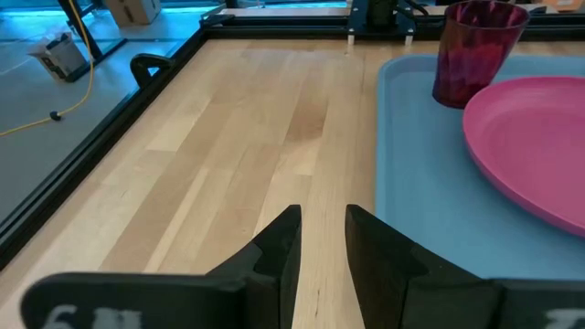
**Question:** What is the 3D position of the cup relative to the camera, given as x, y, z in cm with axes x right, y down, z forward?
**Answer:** [21.9, -13.4, 35.3]

